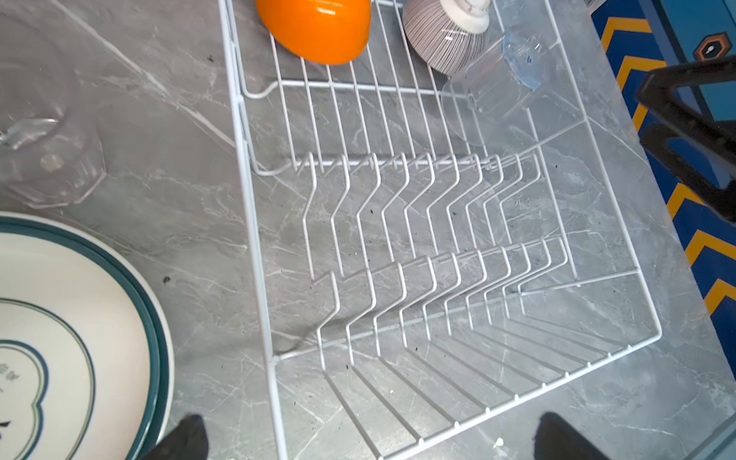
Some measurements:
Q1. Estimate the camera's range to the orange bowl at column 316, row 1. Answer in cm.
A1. 30.1cm, roughly.

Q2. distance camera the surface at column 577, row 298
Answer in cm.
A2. That's 42.5cm.

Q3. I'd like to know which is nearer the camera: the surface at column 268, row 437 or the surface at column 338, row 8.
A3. Should be the surface at column 268, row 437.

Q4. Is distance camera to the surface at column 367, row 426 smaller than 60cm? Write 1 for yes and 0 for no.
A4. 1

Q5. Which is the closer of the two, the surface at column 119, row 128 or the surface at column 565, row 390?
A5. The surface at column 119, row 128 is nearer the lens.

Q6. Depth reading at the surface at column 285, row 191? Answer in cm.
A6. The depth is 31.7cm.

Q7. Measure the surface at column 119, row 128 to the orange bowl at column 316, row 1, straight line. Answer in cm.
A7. Straight line: 19.2cm.

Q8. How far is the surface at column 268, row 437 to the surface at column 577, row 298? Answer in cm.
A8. I'd say 38.9cm.

